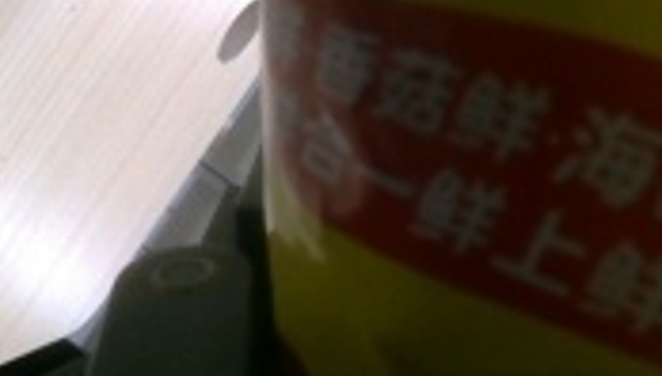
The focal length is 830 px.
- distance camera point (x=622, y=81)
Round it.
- about 2 in
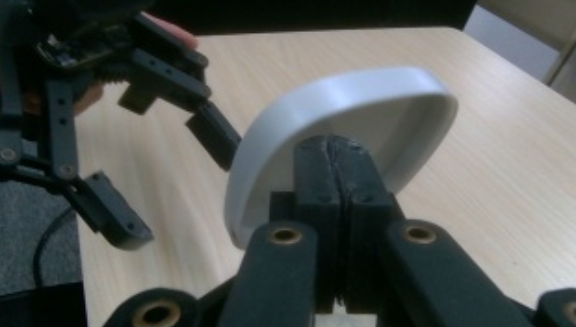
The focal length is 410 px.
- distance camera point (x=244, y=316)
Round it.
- about 2 in
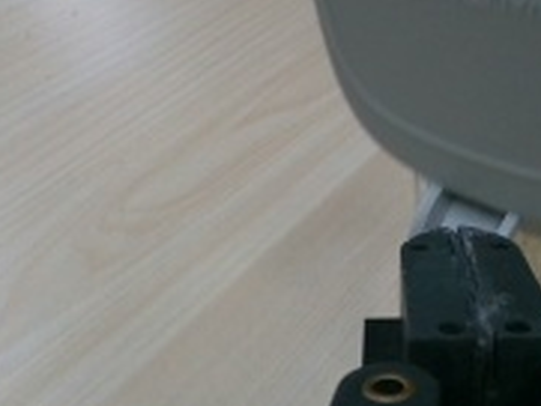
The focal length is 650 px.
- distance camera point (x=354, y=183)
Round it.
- about 11 in
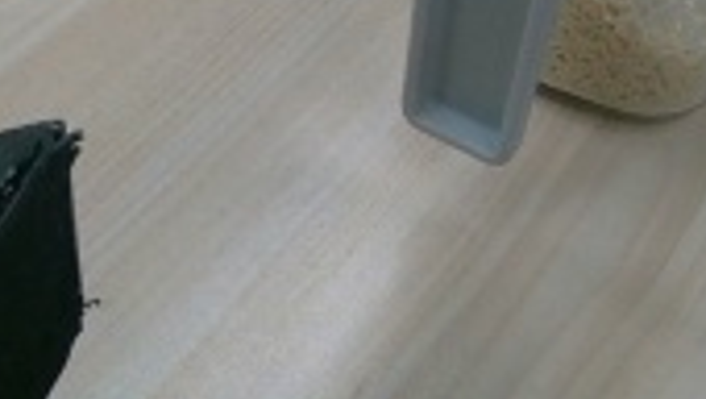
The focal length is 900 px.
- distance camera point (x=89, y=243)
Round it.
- about 7 in
